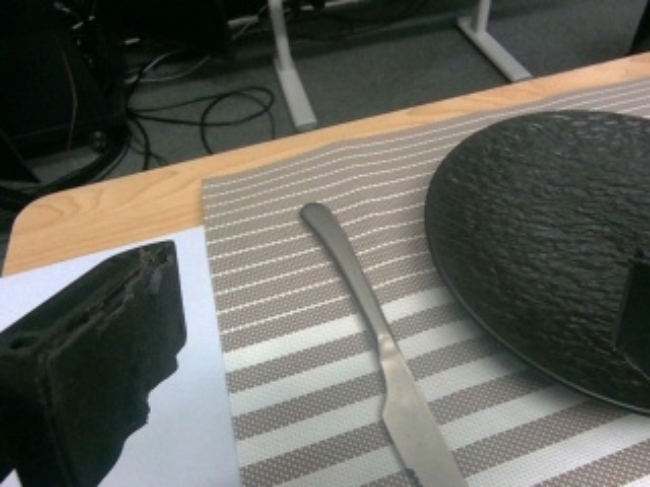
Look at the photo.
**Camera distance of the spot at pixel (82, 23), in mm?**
Depth: 1350 millimetres.

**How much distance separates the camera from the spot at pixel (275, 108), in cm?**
That's 150.1 centimetres.

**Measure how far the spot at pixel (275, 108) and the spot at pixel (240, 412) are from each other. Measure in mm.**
Just about 1406 millimetres.

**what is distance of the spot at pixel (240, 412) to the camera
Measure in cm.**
The depth is 20.6 centimetres.

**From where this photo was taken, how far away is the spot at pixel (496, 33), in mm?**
The spot at pixel (496, 33) sits about 1674 millimetres away.

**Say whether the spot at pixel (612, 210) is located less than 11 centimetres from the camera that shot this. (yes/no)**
no

